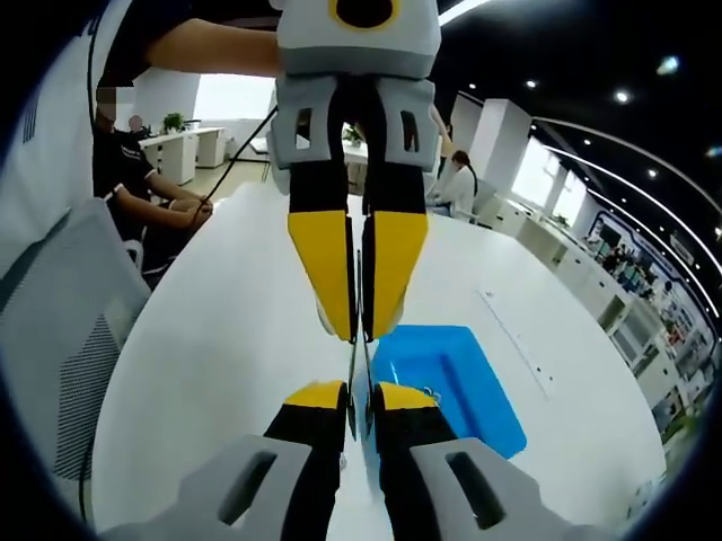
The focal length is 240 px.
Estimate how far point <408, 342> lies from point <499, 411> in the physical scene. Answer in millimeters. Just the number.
131

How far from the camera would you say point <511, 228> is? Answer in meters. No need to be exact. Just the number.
2.77

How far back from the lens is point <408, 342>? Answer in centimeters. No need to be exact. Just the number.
26

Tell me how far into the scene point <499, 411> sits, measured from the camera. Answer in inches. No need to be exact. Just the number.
7

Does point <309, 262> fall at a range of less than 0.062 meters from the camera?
no

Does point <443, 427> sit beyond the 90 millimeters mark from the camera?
no

